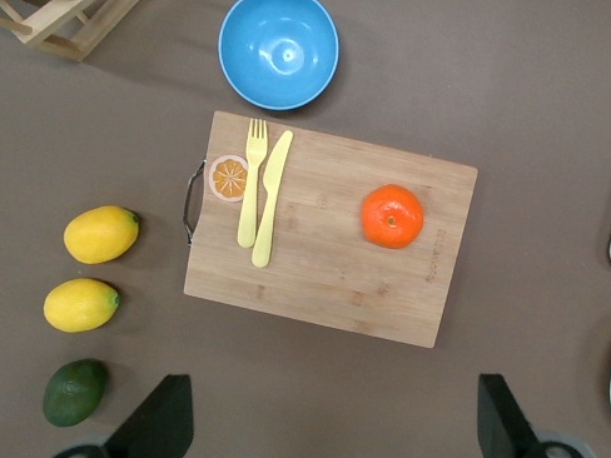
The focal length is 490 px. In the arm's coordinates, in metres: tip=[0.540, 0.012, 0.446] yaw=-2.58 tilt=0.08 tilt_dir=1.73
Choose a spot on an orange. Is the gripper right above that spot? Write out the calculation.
Orange: at (392, 212)
Spot straight below the gripper: (368, 199)
Gap right in the image ≈ 0.026 m
Gap up in the image ≈ -0.013 m
Image right, in the arm's axes = (cos(yaw), sin(yaw)) = (cos(-2.58), sin(-2.58)) = (-0.846, -0.533)
Image up, in the arm's axes = (-sin(yaw), cos(yaw)) = (0.533, -0.846)
Move = gap right × image right + gap up × image up = 0.026 × (-0.846, -0.533) + (-0.013) × (0.533, -0.846) = (-0.029, -0.003) m
Goal = tip + move = (0.540, 0.012) + (-0.029, -0.003) = (0.511, 0.009) m
Length of the move = √((-0.029)² + (-0.003)²) = 0.029 m
Lined up (within 0.02 m)? 0.029 ≥ 0.02, so no
